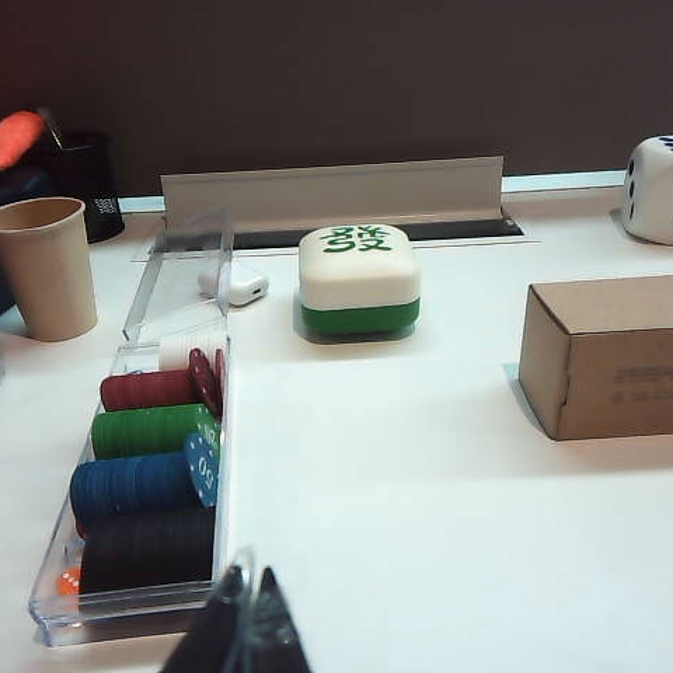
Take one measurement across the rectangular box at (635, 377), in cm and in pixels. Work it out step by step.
True size: about 9.0 cm
Opposite edges: (630, 277), (639, 434)
Size in pixels = sqrt((639 - 630)^2 + (434 - 277)^2) = 157 px
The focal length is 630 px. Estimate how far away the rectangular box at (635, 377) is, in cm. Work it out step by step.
Depth = focal length * true size / size in pixels = 630 * 9.0 / 157 = 36.1 cm
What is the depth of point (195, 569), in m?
0.253
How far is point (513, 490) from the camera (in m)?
0.323
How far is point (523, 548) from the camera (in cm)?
29.0
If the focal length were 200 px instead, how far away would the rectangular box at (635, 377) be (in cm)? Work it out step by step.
Depth = focal length * true size / size in pixels = 200 * 9.0 / 157 = 11.5 cm
